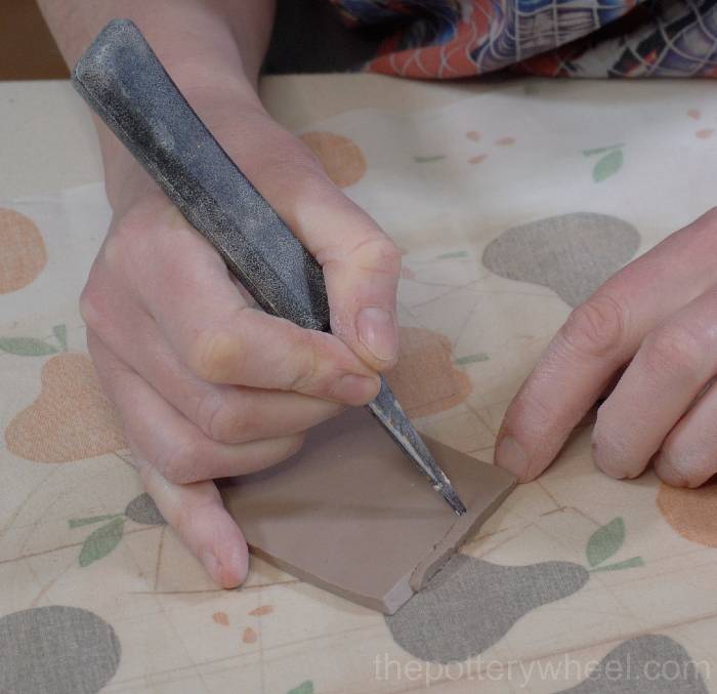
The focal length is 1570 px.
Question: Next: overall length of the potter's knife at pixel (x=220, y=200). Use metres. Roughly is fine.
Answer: Roughly 0.17 metres.

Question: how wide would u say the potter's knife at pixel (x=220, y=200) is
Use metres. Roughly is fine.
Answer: My estimate is 0.02 metres.

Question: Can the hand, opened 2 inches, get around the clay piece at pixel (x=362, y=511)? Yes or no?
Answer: No.

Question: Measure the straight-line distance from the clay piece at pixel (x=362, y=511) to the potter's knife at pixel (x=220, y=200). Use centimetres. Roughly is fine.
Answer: Roughly 11 centimetres in a straight line.

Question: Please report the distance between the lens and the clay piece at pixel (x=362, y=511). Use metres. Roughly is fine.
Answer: I'd say 0.50 metres.

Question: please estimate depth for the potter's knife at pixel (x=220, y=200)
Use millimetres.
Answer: 456 millimetres from the camera.

